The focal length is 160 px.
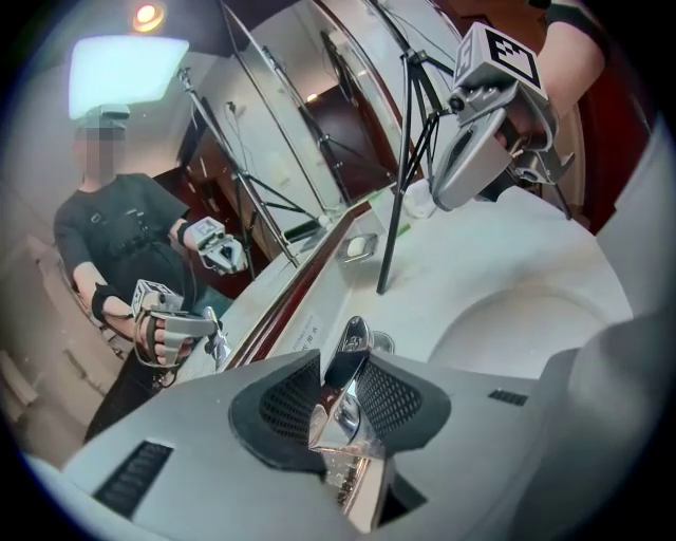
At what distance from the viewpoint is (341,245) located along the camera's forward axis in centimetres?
36.9

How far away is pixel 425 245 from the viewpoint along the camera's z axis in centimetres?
37.8

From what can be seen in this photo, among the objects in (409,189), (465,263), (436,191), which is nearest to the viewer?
(436,191)

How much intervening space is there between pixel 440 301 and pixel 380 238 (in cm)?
28.5

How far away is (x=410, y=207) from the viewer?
1.689 ft

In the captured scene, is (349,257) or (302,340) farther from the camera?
(349,257)

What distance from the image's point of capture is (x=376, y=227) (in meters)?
0.475

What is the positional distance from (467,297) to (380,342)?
0.162m

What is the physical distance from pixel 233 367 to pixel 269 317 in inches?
2.90

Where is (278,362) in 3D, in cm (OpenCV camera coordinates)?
(-3.3, 5.6, 8.2)

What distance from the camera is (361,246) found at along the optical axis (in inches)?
12.91

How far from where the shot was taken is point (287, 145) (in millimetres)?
652

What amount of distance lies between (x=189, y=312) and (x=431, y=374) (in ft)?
2.494

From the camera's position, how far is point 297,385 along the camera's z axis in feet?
0.251

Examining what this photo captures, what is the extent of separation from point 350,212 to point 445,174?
13.86 inches

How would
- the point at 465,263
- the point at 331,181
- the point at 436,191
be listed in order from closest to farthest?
the point at 436,191
the point at 465,263
the point at 331,181

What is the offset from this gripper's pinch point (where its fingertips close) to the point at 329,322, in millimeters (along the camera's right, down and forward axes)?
(-20, 50, 177)

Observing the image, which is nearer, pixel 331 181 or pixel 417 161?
pixel 417 161

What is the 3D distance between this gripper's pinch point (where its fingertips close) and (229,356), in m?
0.139

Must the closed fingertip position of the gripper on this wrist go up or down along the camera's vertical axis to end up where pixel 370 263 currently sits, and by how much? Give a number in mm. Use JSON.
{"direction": "up", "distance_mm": 64}

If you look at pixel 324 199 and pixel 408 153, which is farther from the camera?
pixel 324 199

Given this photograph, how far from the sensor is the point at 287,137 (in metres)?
0.629

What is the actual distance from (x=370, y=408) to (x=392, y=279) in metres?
0.281

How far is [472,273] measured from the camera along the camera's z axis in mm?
243

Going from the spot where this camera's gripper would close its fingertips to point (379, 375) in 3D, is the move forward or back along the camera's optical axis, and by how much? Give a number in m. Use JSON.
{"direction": "back", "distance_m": 0.032}

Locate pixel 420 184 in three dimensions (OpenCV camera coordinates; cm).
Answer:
(31.4, -30.6, 50.5)

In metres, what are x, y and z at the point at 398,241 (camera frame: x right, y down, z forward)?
(0.189, -0.078, 0.453)
